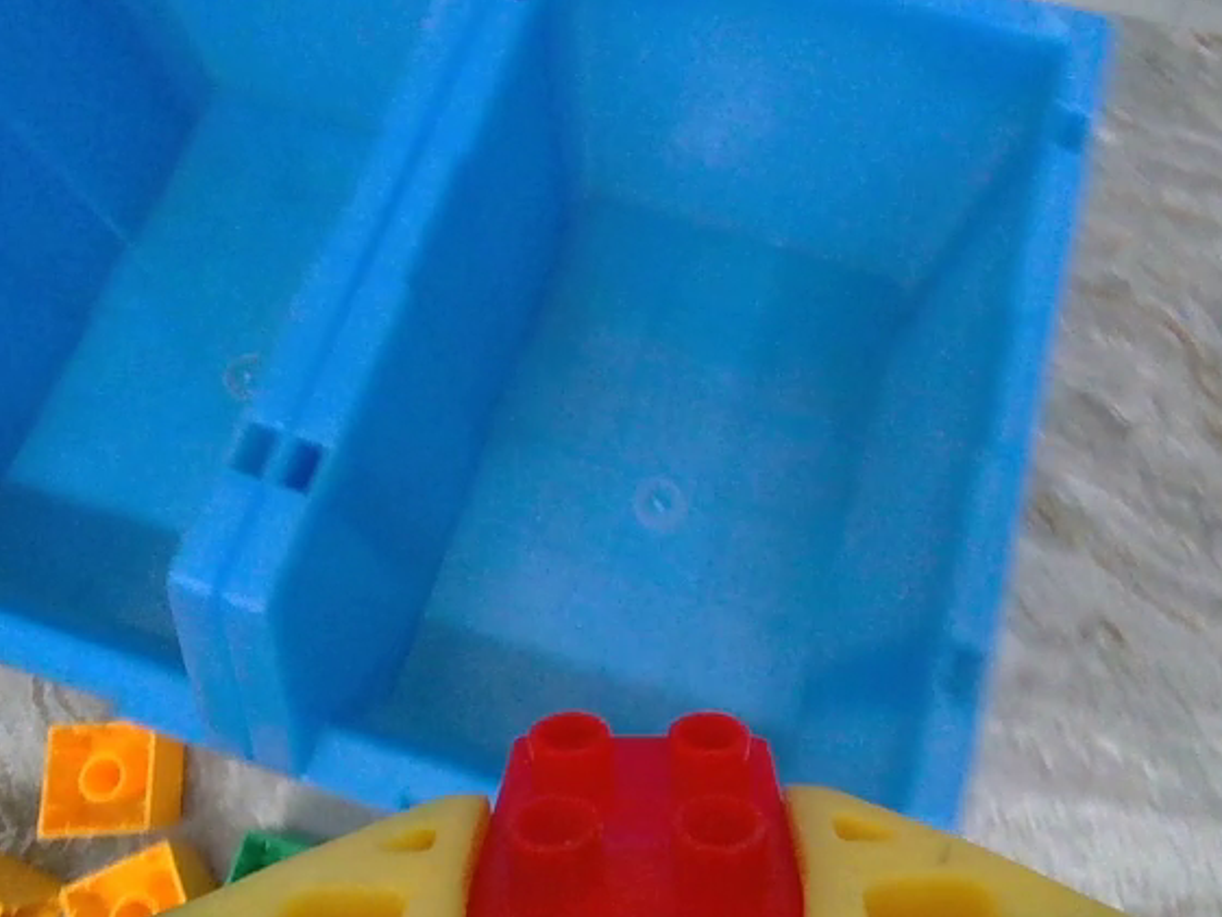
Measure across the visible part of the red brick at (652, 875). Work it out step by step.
Real size ≈ 2.9 cm
Endpoints: (473, 875), (798, 875)
Apparent size = 798 - 473 = 325 px
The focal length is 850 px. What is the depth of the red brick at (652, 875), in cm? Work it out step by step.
Distance = focal length · real size / apparent size = 850 · 2.9 / 325 = 7.6 cm
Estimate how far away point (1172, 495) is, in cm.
29.5
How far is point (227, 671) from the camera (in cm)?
18.7
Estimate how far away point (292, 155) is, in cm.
32.4
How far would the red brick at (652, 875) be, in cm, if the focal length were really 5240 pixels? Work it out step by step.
Distance = focal length · real size / apparent size = 5240 · 2.9 / 325 = 46.8 cm
